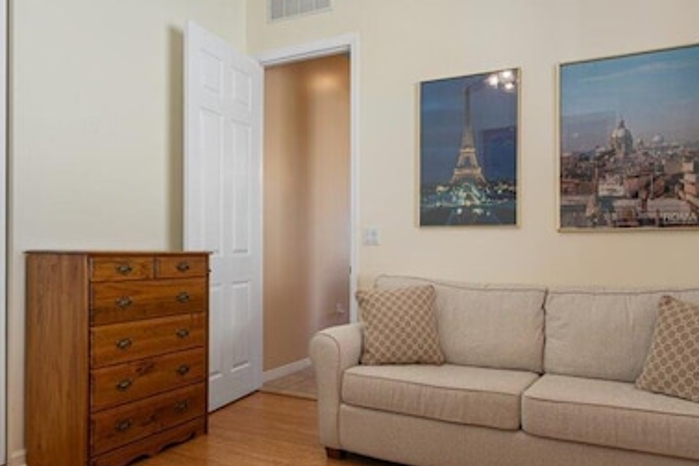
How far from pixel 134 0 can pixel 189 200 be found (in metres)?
1.21

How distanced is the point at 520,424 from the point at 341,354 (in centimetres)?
92

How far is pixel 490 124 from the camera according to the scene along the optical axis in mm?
3279

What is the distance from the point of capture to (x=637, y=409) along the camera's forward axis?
6.88ft

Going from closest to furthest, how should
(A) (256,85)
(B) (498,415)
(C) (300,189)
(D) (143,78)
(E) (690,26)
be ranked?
(B) (498,415) → (E) (690,26) → (D) (143,78) → (A) (256,85) → (C) (300,189)

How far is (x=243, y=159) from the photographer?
3.87 metres

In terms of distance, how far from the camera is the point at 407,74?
3558 mm

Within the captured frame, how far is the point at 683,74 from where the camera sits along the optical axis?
279 cm

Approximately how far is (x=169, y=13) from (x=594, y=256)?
2.97 m

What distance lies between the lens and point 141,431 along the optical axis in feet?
8.77

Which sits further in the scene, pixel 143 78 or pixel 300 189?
pixel 300 189

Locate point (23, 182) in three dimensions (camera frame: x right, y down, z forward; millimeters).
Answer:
(-1591, -245, 2660)

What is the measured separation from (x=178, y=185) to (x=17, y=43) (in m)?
1.19

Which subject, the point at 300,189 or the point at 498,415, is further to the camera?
the point at 300,189

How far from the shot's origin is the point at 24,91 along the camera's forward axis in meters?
2.68

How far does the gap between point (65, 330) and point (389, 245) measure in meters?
1.94

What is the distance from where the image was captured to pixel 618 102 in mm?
2923

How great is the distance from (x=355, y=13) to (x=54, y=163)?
2.14 meters

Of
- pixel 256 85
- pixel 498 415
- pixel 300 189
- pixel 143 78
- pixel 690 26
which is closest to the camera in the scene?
pixel 498 415

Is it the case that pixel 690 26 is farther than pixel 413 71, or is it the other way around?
pixel 413 71

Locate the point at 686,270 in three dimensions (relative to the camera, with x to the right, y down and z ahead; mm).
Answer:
(1731, 197, 2773)

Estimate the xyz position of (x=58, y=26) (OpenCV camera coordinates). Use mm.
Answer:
(-1503, -1062, 2837)

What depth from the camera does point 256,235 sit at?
157 inches
